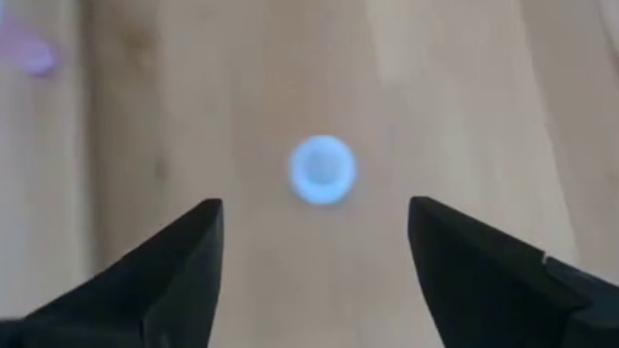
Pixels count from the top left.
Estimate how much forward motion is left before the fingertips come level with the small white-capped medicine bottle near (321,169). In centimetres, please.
12.6 cm
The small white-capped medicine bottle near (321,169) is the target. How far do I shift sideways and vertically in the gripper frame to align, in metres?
0.014 m to the right, 0.046 m down
